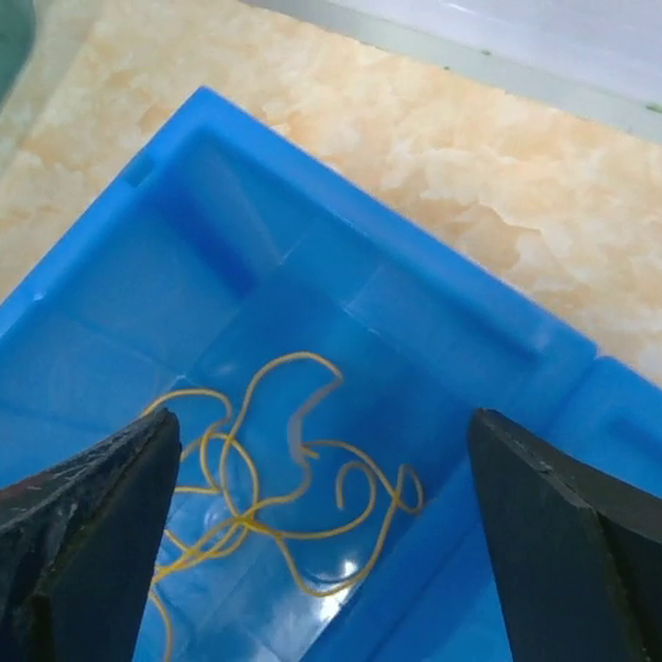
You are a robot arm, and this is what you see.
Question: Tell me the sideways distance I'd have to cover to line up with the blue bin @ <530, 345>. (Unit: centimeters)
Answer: right by 5.4 centimeters

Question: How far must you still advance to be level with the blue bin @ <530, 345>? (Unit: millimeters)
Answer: 21 millimeters

